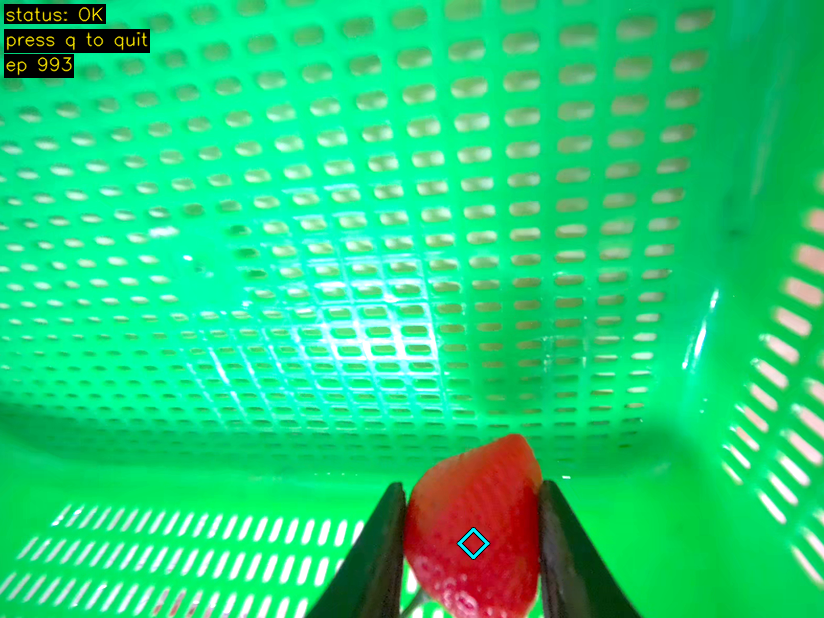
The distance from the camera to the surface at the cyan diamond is 83 mm.
